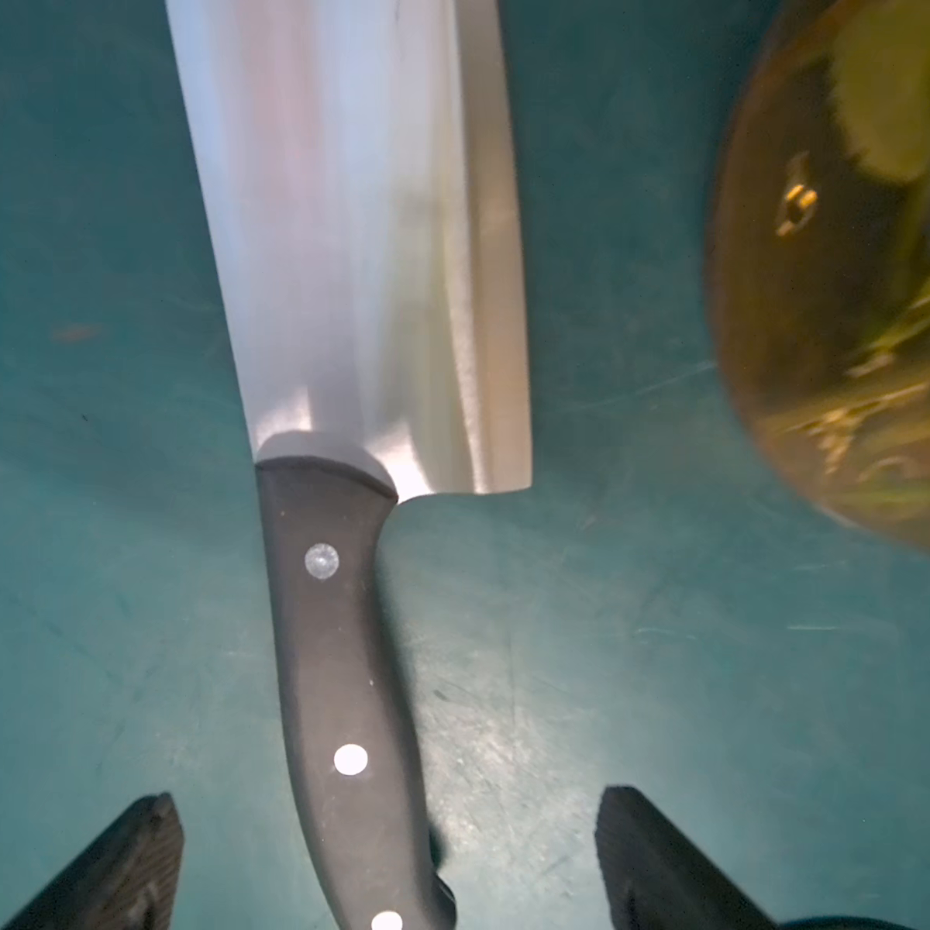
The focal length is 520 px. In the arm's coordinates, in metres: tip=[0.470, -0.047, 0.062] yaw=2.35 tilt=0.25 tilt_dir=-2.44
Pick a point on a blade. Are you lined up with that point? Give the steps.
Blade: pixel (346, 101)
Spot straight below the gripper: (389, 663)
Error right in the picture ≈ -0.009 m
Error up in the picture ≈ 0.122 m
Picture right, in the arm's axes = (cos(yaw), sin(yaw)) = (cos(2.35), sin(2.35)) = (-0.703, 0.711)
Picture up, in the arm's axes = (-sin(yaw), cos(yaw)) = (-0.711, -0.703)
Move = error right × picture right + error up × picture up = -0.009 × (-0.703, 0.711) + 0.122 × (-0.711, -0.703) = (-0.080, -0.092) m
Target = tip + move = (0.470, -0.047) + (-0.080, -0.092) = (0.390, -0.139) m
Distance to move = √((-0.080)² + (-0.092)²) = 0.122 m
Lined up (within 0.02 m)? 0.122 ≥ 0.02, so no
